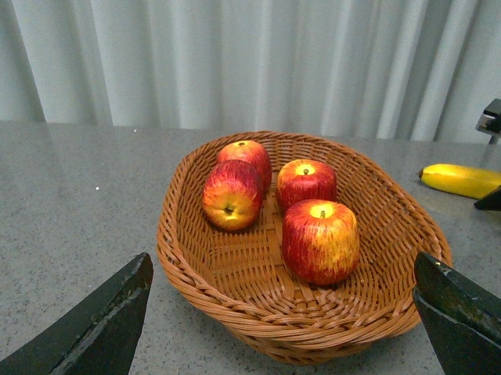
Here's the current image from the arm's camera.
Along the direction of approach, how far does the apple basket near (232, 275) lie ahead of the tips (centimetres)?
About 13 centimetres.
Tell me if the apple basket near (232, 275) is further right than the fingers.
No.
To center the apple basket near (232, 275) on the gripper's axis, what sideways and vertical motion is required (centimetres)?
3 centimetres to the left; 14 centimetres down.
